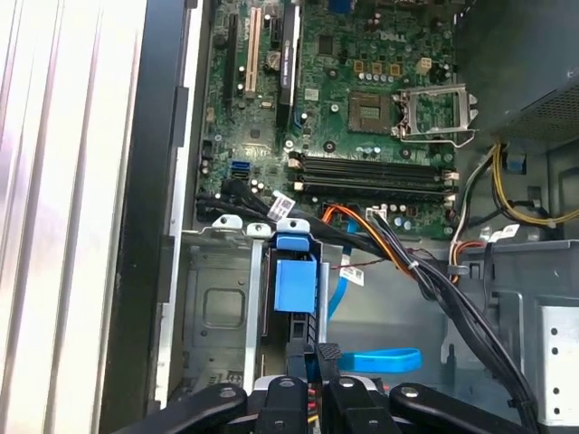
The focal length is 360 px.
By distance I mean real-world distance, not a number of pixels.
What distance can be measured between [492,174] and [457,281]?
0.358 ft

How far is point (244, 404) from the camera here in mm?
104

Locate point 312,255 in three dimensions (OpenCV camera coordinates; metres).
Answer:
(0.013, 0.018, 0.194)

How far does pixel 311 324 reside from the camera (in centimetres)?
19.0

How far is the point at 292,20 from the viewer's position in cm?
28.2

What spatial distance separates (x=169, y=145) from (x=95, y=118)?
0.742ft

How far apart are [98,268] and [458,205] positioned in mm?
348

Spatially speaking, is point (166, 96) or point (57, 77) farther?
point (57, 77)

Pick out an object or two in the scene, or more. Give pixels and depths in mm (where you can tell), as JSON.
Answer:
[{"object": "drive cage", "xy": [217, 306], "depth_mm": 331}, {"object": "disk", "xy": [294, 287], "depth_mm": 184}, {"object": "cables", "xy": [435, 280]}]

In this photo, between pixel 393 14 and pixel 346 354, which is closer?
pixel 346 354

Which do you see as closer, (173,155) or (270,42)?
(173,155)

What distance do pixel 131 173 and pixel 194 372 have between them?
218 millimetres

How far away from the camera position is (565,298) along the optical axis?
21.3 cm

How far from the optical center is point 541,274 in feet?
0.765

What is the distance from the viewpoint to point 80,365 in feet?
1.037

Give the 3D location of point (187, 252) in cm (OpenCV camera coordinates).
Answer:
(-8.9, 2.7, 31.8)

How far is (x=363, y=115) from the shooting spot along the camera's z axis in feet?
1.144

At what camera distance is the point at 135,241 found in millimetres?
165
